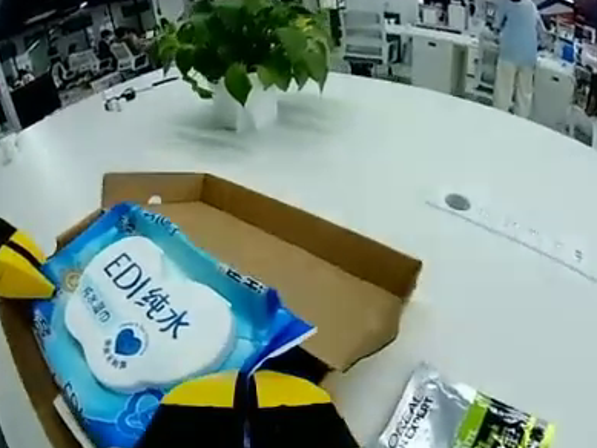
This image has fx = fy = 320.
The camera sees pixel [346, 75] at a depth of 101 cm.
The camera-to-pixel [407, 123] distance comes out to 66 cm.
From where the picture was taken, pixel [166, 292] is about 15 cm away.
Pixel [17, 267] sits 13 cm from the camera.
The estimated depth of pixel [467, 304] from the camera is 30 cm.
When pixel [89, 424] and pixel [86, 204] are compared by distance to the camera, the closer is pixel [89, 424].
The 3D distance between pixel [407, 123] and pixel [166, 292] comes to 65 cm.
